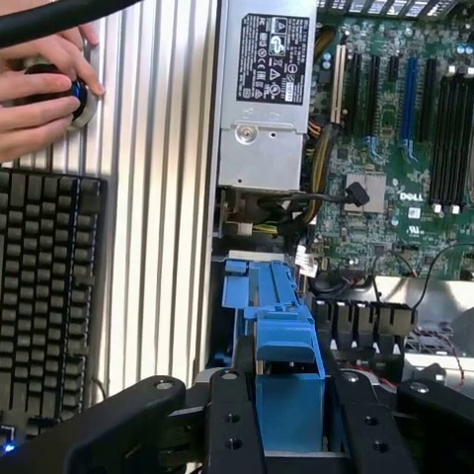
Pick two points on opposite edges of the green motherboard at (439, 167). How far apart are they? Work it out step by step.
True size ~ 25.6 cm
Edges: (437, 252), (444, 24)
Size in pixels = sqrt((444 - 437)**2 + (252 - 24)**2) = 228 px
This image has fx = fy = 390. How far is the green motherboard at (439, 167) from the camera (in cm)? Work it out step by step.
Depth = focal length * true size / size in pixels = 390 * 25.6 / 228 = 43.8 cm
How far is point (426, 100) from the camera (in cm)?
42.8
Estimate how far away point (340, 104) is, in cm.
42.3
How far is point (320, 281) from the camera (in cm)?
45.6
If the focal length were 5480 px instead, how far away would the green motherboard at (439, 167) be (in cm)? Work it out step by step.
Depth = focal length * true size / size in pixels = 5480 * 25.6 / 228 = 615.3 cm
